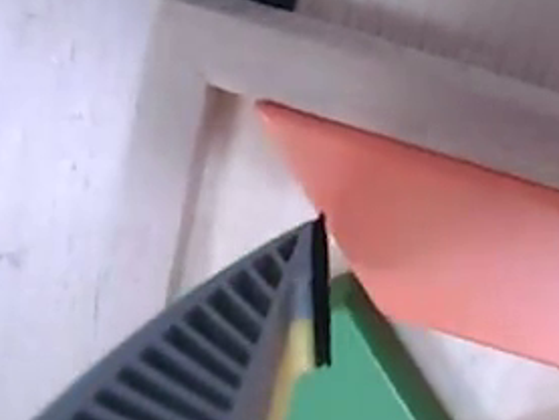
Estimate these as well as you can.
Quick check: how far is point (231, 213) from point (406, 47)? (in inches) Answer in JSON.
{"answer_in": 1.5}
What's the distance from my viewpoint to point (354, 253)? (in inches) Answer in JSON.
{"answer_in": 5.1}
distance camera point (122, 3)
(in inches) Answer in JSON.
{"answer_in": 5.1}
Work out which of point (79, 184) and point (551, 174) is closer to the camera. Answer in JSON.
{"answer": "point (551, 174)"}
